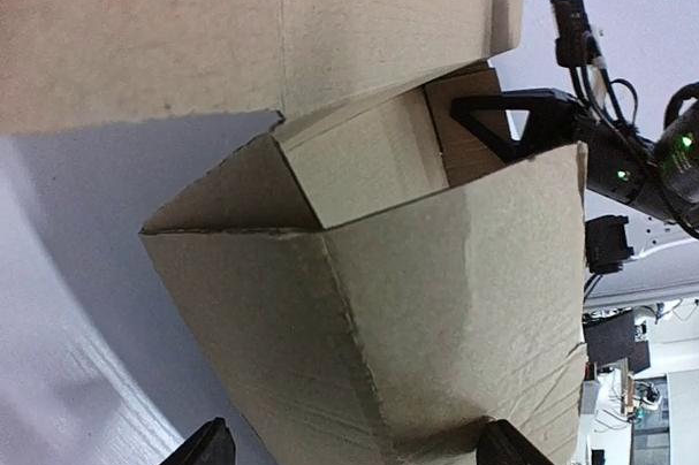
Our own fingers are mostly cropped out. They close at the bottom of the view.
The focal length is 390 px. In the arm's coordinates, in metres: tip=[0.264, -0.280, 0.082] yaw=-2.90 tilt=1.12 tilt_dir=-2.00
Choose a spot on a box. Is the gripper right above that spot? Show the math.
Box: at (366, 340)
Going straight down, the gripper lands at: (356, 447)
Gap right in the image ≈ -0.026 m (measured parallel to the ground, though from here the point appears right of the landing spot)
Gap up in the image ≈ 0.026 m
Image right, in the arm's axes = (cos(yaw), sin(yaw)) = (cos(-2.90), sin(-2.90)) = (-0.971, -0.239)
Image up, in the arm's axes = (-sin(yaw), cos(yaw)) = (0.239, -0.971)
Move = gap right × image right + gap up × image up = -0.026 × (-0.971, -0.239) + 0.026 × (0.239, -0.971) = (0.031, -0.019) m
New position = tip + move = (0.264, -0.280) + (0.031, -0.019) = (0.295, -0.299) m
Distance to move = √(0.031² + (-0.019)²) = 0.036 m
Lined up (within 0.02 m)? 0.036 ≥ 0.02, so no
